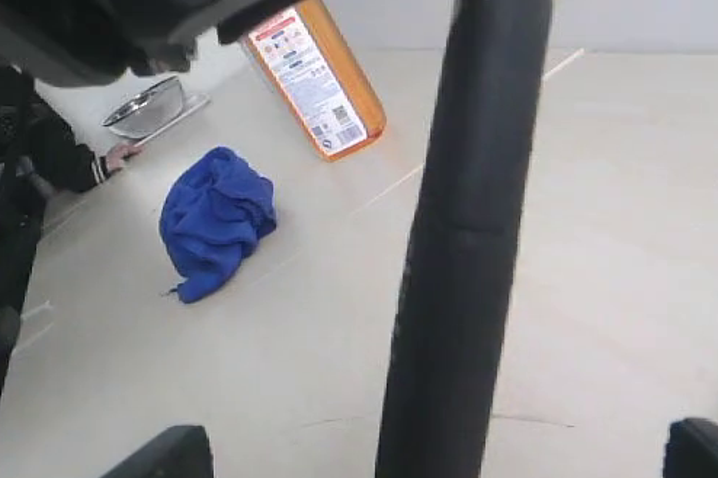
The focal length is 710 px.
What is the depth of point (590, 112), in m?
0.63
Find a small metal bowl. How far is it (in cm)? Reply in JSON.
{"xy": [148, 106], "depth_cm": 179.9}
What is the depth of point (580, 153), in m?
0.58
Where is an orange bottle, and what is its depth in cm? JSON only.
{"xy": [320, 76], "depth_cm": 82.7}
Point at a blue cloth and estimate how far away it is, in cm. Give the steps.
Pixel: (218, 221)
Endpoints: (173, 264), (255, 170)
Apparent span = sqrt((255 - 173)^2 + (264 - 170)^2) = 125 px
Physical span: about 14.1 cm
Depth = focal length * physical span / apparent span = 710 * 14.1 / 125 = 80.1 cm
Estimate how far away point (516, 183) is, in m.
0.11
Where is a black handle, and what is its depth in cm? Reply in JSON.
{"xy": [449, 331], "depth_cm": 11.3}
